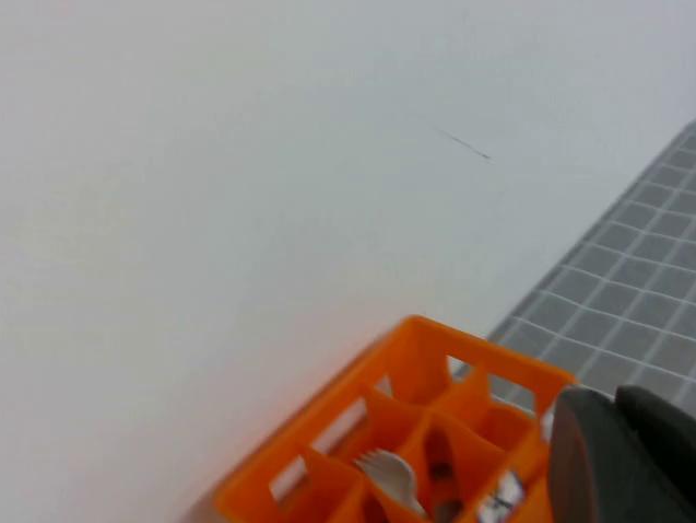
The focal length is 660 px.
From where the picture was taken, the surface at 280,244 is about 406 mm away.
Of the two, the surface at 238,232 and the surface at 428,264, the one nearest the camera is the surface at 238,232.
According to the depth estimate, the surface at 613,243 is 727 mm from the camera.
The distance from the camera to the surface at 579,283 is 686 mm.
